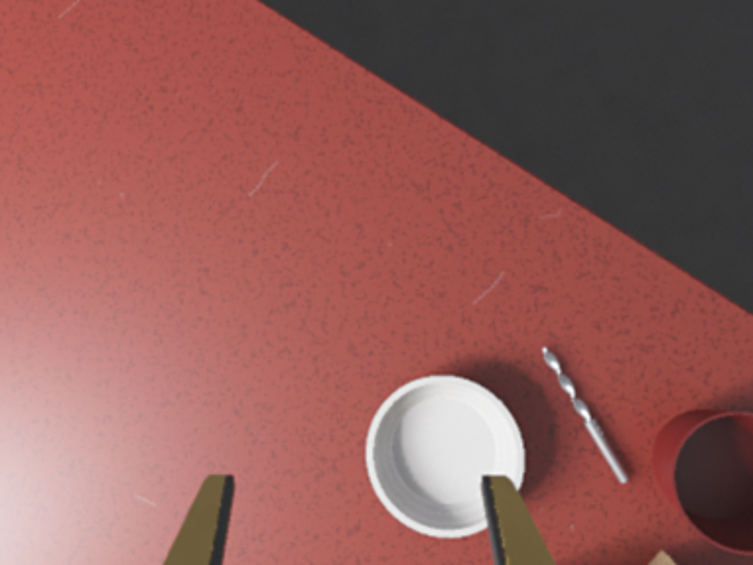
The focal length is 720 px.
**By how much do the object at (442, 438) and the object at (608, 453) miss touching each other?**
3.6 cm

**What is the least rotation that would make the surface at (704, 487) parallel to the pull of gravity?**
90 deg

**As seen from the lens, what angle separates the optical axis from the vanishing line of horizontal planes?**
84 deg

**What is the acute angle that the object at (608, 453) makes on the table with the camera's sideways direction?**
60 deg

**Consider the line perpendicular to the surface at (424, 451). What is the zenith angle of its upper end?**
0 deg

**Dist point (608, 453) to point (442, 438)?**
8.8 cm

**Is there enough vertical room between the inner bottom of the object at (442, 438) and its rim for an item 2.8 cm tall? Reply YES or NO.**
NO

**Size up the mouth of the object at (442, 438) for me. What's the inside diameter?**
7.6 cm

